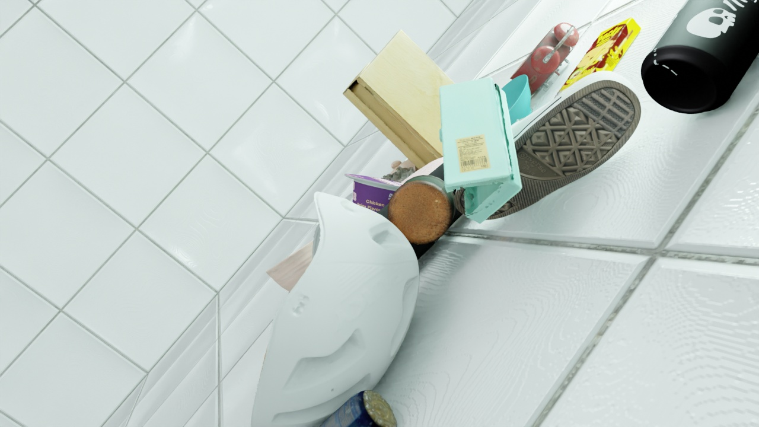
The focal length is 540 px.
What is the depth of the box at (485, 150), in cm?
60.2
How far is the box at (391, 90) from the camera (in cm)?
105.9
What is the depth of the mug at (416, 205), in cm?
71.3
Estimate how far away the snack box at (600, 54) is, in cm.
78.4
